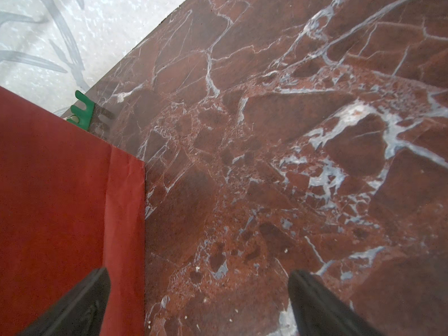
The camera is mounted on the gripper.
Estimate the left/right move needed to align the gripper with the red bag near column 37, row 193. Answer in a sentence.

Relative to the jaws, the side-to-side position of the red bag near column 37, row 193 is 12.3 centimetres left.

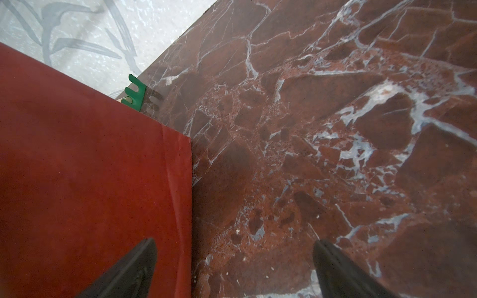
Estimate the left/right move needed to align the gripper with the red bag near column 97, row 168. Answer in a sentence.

Relative to the jaws, the side-to-side position of the red bag near column 97, row 168 is 11.2 centimetres left.

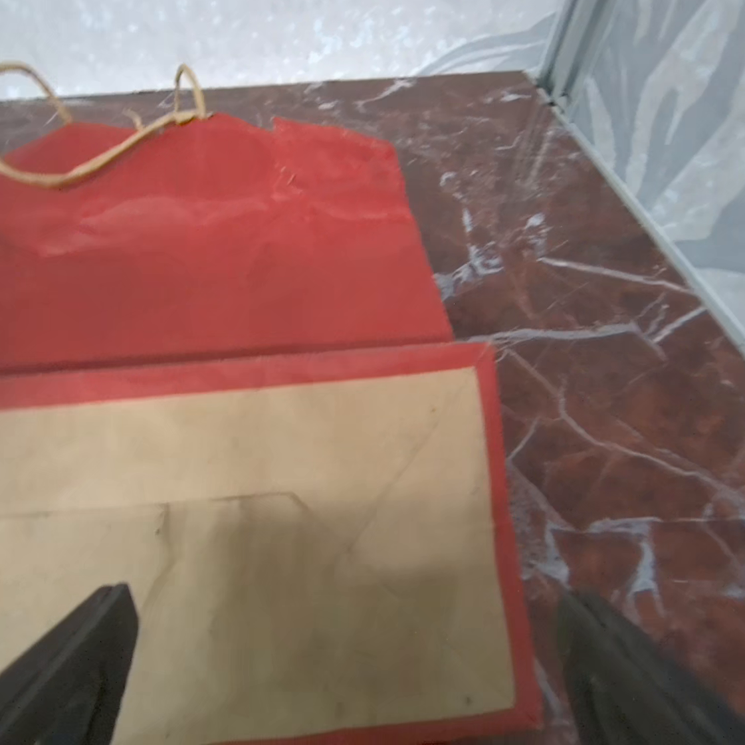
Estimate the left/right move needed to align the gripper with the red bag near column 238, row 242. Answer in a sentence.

Relative to the jaws, the side-to-side position of the red bag near column 238, row 242 is 5.4 centimetres left.

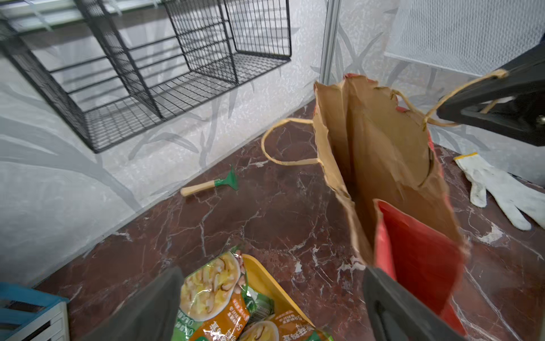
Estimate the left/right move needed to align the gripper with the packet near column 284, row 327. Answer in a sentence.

Relative to the jaws, the side-to-side position of the packet near column 284, row 327 is 1.8 centimetres right.

